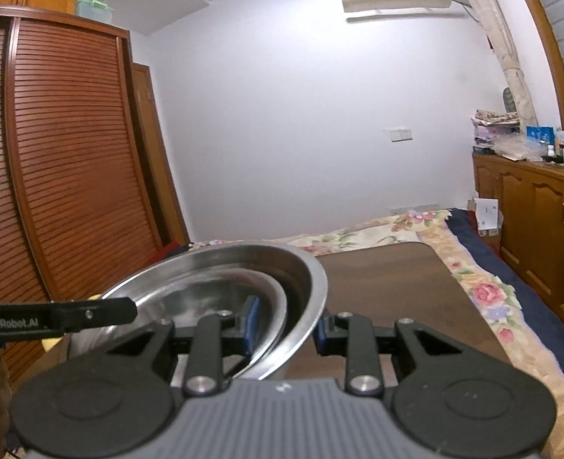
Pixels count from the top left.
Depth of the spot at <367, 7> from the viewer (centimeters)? 153.9 cm
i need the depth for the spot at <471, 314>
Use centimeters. 24.6 cm
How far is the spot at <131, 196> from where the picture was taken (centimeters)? 122.1 cm
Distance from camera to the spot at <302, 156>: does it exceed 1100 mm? yes
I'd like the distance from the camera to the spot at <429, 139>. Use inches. 72.4 in
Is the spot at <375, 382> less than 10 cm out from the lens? yes
